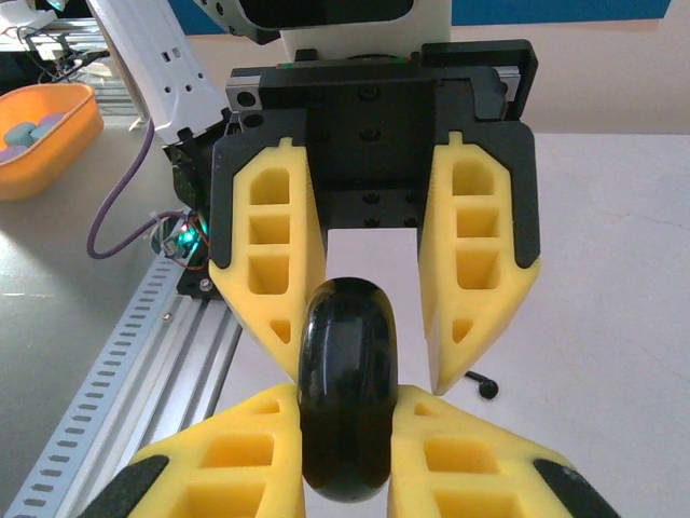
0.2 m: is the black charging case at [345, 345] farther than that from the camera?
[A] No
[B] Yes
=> A
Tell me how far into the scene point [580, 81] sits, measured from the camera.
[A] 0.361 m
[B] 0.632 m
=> B
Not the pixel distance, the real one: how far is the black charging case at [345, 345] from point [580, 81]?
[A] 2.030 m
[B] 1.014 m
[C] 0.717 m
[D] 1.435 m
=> C
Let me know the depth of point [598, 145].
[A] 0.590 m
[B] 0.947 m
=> A
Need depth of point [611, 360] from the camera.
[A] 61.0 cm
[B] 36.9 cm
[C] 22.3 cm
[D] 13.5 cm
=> B
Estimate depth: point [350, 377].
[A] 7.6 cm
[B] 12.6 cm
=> A
